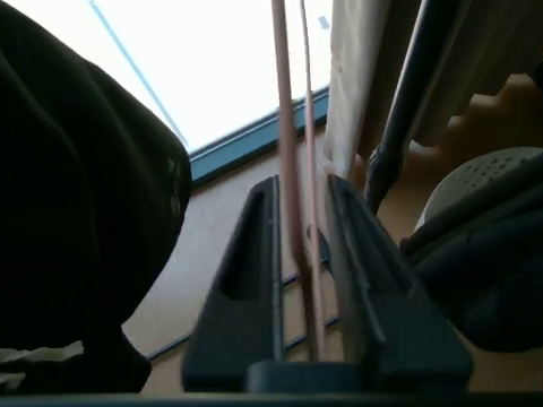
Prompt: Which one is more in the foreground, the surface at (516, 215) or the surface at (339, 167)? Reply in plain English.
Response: Out of the surface at (516, 215) and the surface at (339, 167), closest to the camera is the surface at (516, 215).

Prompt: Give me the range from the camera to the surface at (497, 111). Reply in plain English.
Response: The surface at (497, 111) has a depth from the camera of 130.7cm.

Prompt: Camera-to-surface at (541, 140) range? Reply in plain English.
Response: Along the camera's viewing axis, the surface at (541, 140) is 124.0cm out.

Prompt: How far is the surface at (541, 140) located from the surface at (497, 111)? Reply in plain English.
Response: Going straight from the surface at (541, 140) to the surface at (497, 111) covers 17.6cm.

